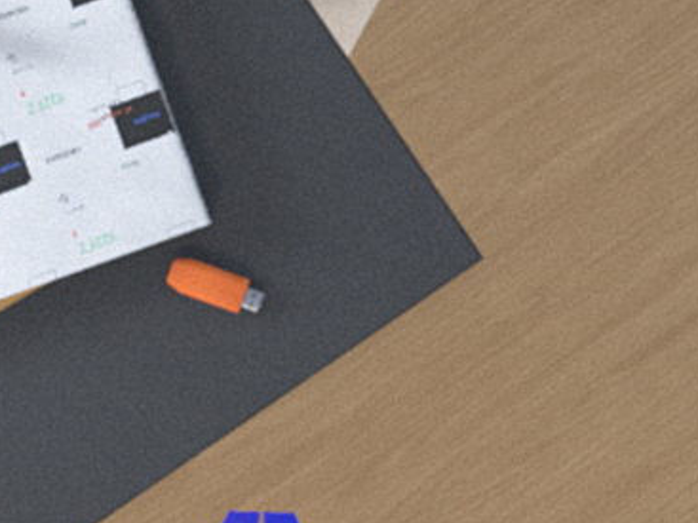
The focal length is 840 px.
Question: What depth does the camera see the plug near (213,286) at?
(1) 634 mm
(2) 326 mm
(3) 1233 mm
Answer: 2

Question: Please tell me the depth of the surface at (584,115) as seen from the camera.
(1) 1975 mm
(2) 1230 mm
Answer: 2

Question: Tell me which of the surface at (115,373) and the surface at (369,503) sits nearer to the lens.
(1) the surface at (115,373)
(2) the surface at (369,503)
Answer: 1

Question: Which object, the surface at (352,278) or the surface at (322,426), has more distance to the camera?
(1) the surface at (322,426)
(2) the surface at (352,278)
Answer: 1

Question: Does the gap between the lens and the surface at (139,130) exceed 500 mm?
(1) Yes
(2) No
Answer: 2

Question: Work out how far the surface at (263,149) is from the camera's viewpoint.
(1) 154 mm
(2) 713 mm
(3) 72 mm
(4) 331 mm
Answer: 4

